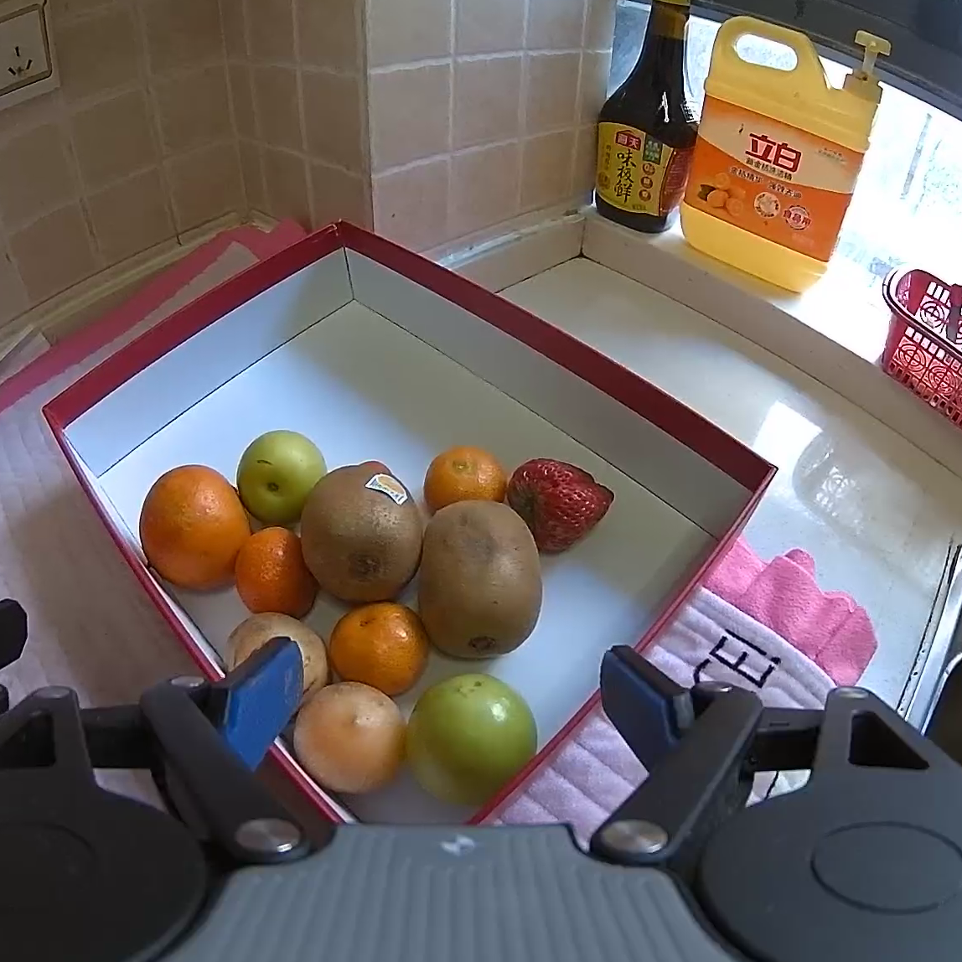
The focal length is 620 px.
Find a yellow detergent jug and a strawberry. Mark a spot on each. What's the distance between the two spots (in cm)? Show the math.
Yellow detergent jug: pixel (778, 161), depth: about 39.7 cm
Strawberry: pixel (556, 502), depth: about 26.8 cm
Difference across the image: about 34.6 cm
Depth difference = 39.7 - 26.8 = 12.9 cm
Total distance = sqrt(difference across the image^2 + depth difference^2) = sqrt(34.6^2 + 12.9^2) = 36.9 cm
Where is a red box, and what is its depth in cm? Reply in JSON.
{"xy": [628, 379], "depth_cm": 27.7}
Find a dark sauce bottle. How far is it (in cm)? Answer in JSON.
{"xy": [644, 102], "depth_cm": 44.5}
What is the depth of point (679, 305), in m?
0.525
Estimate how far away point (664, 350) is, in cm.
47.5
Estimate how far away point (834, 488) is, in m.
0.379
